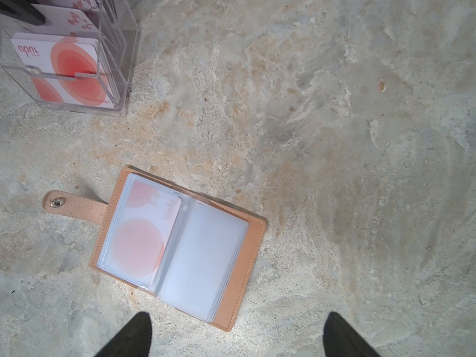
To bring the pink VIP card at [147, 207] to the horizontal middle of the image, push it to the right.
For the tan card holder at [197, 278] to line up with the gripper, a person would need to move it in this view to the right.
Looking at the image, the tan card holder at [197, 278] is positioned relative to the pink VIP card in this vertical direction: down.
